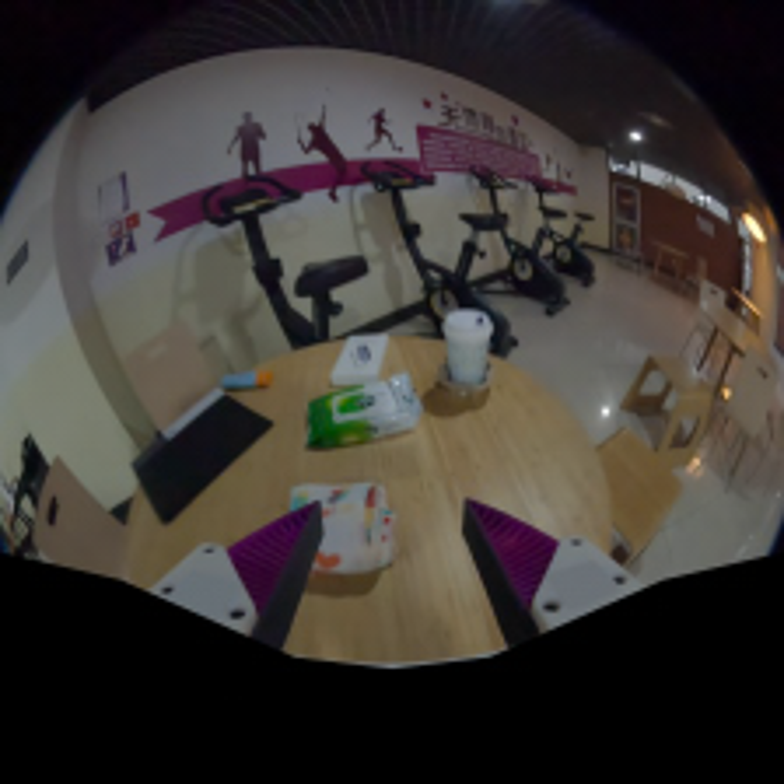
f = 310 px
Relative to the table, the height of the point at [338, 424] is 3 cm.
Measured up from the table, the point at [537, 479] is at 0 cm.
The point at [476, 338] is 13 cm above the table.
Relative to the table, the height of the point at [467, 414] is 0 cm.
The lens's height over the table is 39 cm.
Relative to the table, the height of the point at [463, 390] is 2 cm.
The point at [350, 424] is 3 cm above the table.
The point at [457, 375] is 5 cm above the table.
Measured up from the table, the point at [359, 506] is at 7 cm.
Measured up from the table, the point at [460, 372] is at 6 cm.
